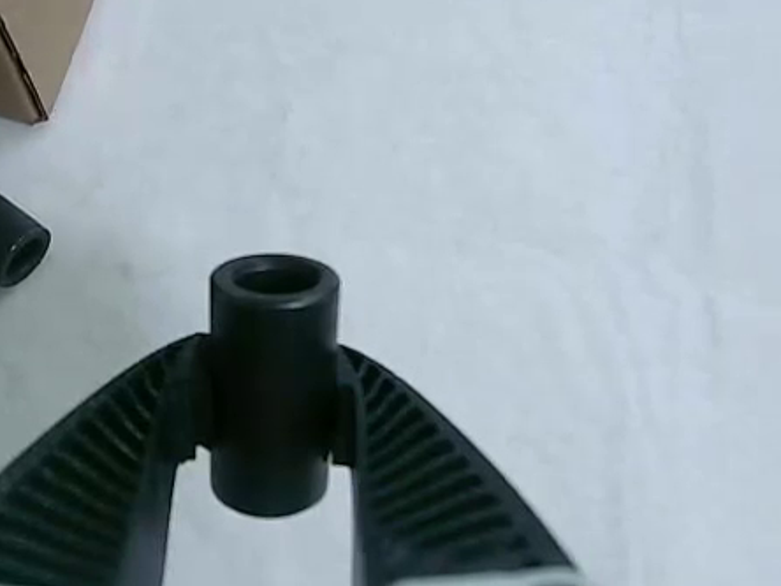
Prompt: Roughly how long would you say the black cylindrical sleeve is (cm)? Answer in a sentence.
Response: It measures roughly 4.2 centimeters.

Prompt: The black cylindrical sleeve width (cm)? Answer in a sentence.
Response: I'd say 1.9 centimeters.

